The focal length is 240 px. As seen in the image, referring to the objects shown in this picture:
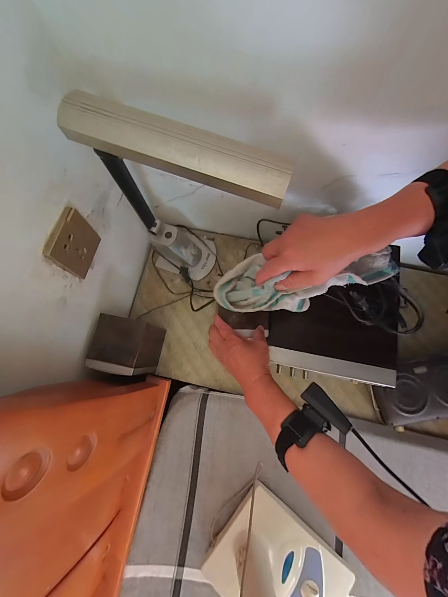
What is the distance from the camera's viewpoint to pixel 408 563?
186 mm

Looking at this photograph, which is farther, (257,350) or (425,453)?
(425,453)

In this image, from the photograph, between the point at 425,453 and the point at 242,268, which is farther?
the point at 425,453

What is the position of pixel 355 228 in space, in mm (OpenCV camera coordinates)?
(137, -73, 249)

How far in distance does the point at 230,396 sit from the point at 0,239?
0.471 m

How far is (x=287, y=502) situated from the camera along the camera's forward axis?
1.527ft

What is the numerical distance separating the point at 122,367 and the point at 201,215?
40.5 centimetres

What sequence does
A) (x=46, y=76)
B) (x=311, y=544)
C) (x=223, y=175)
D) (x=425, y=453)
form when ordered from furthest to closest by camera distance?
(x=425, y=453) → (x=311, y=544) → (x=46, y=76) → (x=223, y=175)

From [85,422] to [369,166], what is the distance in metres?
0.545

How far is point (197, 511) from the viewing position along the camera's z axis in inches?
18.53

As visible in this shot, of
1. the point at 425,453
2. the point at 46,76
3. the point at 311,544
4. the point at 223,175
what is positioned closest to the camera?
the point at 223,175

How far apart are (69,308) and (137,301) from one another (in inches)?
7.97

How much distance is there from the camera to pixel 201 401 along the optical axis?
0.511 m

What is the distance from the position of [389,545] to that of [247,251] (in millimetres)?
564

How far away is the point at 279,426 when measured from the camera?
314 mm

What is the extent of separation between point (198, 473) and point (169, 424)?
0.111 meters

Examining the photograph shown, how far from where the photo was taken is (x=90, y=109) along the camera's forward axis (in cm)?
26.8

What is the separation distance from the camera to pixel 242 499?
47.1 cm

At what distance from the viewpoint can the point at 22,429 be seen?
0.234 m

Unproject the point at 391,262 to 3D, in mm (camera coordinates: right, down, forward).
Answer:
(277, -60, 395)

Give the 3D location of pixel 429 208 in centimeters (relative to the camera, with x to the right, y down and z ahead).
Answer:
(21.3, -9.3, 24.7)

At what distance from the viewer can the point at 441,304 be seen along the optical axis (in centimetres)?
58.1

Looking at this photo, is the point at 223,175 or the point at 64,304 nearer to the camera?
the point at 223,175
